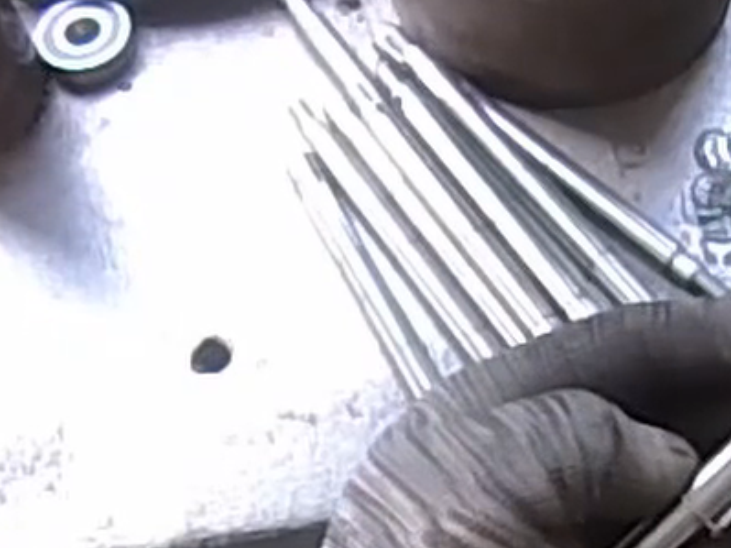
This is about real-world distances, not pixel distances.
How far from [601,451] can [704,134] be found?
219mm

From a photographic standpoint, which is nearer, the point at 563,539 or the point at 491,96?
the point at 563,539

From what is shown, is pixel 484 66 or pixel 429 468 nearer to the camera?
pixel 429 468

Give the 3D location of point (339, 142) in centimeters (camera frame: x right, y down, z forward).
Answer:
(-0.9, -4.7, 48.4)

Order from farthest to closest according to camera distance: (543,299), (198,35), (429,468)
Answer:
(198,35) → (543,299) → (429,468)

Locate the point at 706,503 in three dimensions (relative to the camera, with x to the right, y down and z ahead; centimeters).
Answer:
(7.7, 5.2, 30.4)

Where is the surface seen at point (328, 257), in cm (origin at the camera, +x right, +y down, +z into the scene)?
(-1.2, -0.6, 46.5)

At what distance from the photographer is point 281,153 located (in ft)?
1.606

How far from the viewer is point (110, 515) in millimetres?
436

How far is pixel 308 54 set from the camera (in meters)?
0.511

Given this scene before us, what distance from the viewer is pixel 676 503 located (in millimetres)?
306

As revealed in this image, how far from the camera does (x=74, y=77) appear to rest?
0.524m

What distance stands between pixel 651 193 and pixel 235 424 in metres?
0.163

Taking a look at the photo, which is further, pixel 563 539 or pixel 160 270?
pixel 160 270

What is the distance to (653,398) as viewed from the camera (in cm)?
31.3

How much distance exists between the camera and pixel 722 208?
1.519ft

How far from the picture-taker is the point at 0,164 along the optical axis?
0.511 m

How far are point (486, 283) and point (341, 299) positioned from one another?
5.0cm

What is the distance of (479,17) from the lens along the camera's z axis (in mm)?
465

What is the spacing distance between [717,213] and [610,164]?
1.65 inches

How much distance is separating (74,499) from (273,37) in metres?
0.189

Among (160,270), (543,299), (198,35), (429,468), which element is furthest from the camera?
(198,35)

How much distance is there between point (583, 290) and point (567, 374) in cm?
12.2
